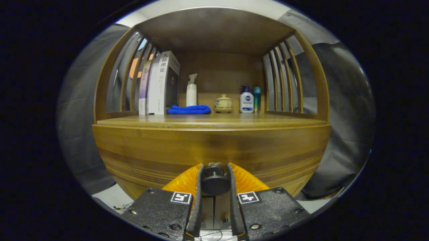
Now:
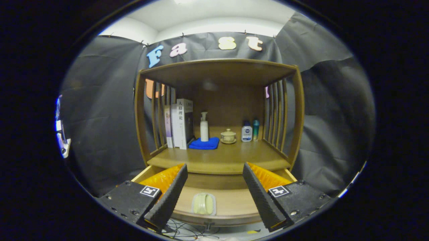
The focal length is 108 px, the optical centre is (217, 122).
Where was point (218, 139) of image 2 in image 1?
[209, 106]
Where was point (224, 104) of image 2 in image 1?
[218, 68]
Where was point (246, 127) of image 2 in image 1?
[246, 94]
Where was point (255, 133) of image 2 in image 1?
[256, 103]
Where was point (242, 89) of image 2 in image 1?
[238, 56]
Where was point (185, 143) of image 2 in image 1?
[163, 106]
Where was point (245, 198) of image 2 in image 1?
hidden
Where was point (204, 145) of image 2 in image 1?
[191, 108]
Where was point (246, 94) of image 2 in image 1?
[243, 61]
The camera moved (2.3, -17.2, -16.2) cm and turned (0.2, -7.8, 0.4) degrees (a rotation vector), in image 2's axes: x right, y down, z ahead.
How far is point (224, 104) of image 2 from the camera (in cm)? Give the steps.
Match in image 1: (218, 68)
Lens distortion: too large to triangulate
Depth by eye ≈ 61.7 cm
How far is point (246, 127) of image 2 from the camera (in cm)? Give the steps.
Match in image 1: (246, 94)
Lens distortion: too large to triangulate
Depth by eye ≈ 59.3 cm
